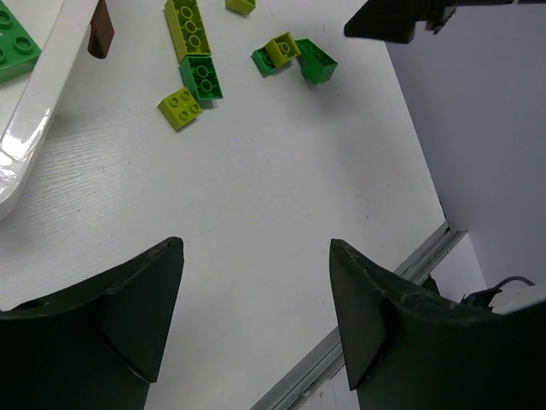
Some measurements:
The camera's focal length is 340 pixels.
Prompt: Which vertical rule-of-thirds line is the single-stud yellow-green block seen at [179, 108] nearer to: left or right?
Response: Left

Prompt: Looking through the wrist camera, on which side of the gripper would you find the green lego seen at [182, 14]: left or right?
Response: Left

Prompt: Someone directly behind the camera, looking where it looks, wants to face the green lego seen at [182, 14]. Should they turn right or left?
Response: Left

